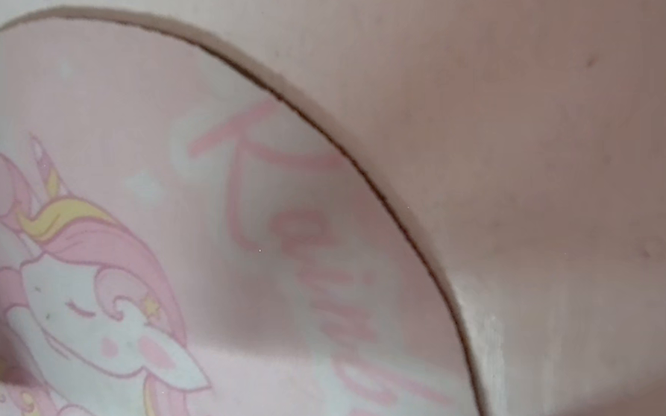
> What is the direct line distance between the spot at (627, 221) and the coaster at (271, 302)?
approximately 0.067m
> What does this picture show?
A close, slightly blurry view of a flat pink piece with a curved dark edge, printed with a sleeping unicorn and partly visible pink lettering, lying on a pale pinkish surface.
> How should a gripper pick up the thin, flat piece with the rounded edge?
Slide a fingertip under its rounded edge to lift it, then pinch it gently by the rim.
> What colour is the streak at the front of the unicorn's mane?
Yellow
